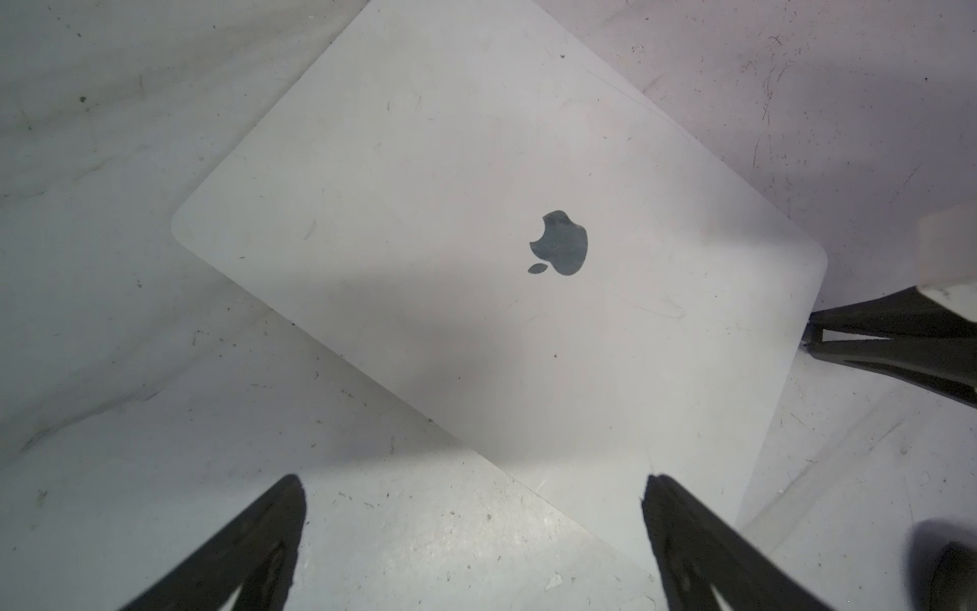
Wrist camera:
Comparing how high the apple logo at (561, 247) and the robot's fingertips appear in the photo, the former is higher.
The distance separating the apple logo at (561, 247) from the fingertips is 12cm.
